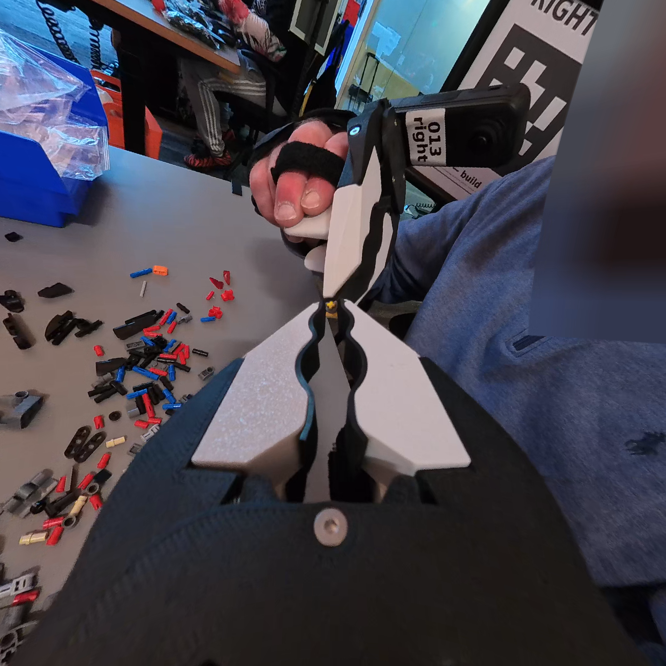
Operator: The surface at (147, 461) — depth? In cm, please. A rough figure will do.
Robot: About 6 centimeters from the camera.
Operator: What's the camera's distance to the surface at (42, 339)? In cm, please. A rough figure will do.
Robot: Looks like 25 centimeters.
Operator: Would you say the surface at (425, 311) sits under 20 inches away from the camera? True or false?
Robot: true
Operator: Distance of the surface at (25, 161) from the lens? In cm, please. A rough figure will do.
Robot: Maybe 26 centimeters.
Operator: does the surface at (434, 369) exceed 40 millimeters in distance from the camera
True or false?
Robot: true
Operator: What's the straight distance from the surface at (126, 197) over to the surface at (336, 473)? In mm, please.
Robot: It comes to 464 millimeters.
